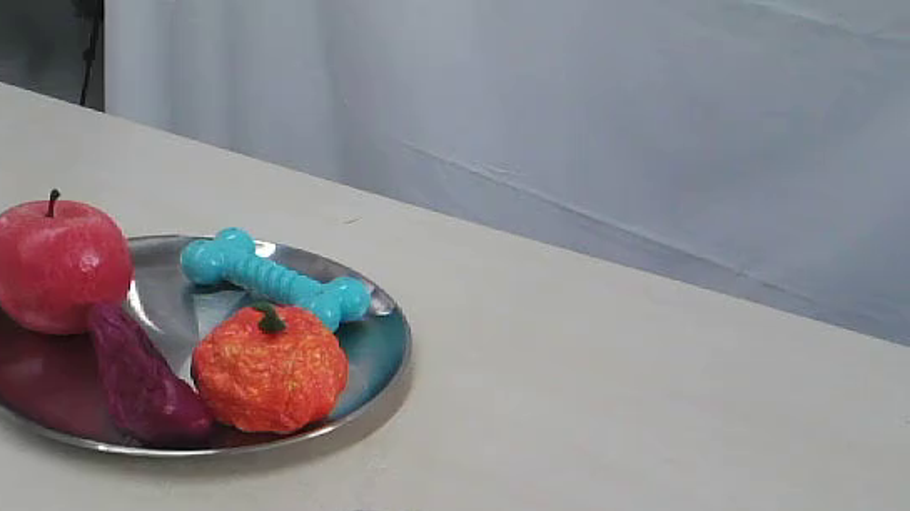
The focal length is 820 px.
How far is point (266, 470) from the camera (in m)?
0.42
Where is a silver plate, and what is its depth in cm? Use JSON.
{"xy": [39, 376], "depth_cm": 45.8}
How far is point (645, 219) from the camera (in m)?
1.05
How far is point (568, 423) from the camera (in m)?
0.48
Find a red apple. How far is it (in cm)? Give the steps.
Location: (54, 258)
Opposite edges: (0, 305), (110, 219)
Apparent span = √((110 - 0)² + (305 - 219)²) = 140 px
Real span ≈ 8.0 cm
Depth = focal length × real span / apparent span = 820 × 8.0 / 140 = 46.9 cm
